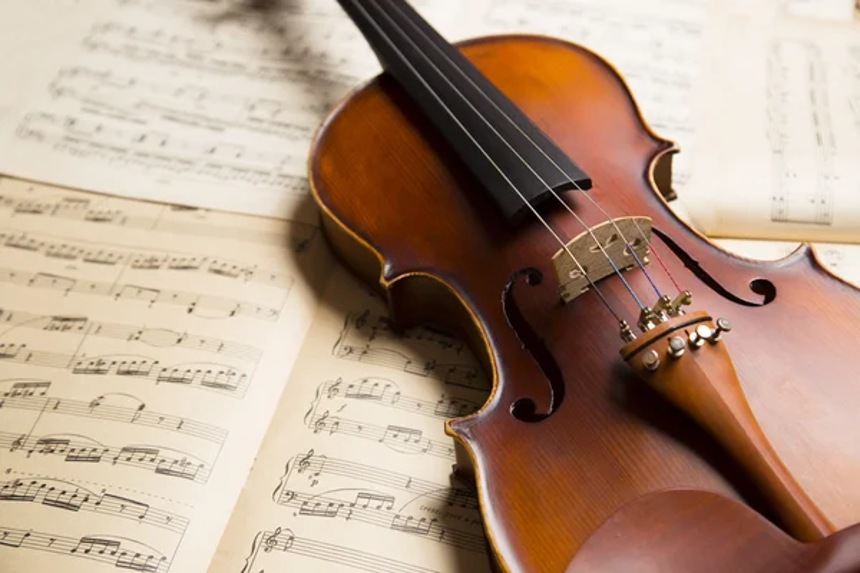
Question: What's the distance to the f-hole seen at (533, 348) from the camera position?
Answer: Looks like 47.1 centimetres.

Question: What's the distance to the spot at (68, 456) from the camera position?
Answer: Looks like 53.2 centimetres.

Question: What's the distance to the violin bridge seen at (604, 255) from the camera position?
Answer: Looks like 46.5 centimetres.

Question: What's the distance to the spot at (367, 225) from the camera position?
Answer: Looks like 53.3 centimetres.

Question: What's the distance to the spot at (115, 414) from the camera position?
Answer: Looks like 54.2 centimetres.

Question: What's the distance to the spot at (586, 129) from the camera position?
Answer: Looks like 54.2 centimetres.

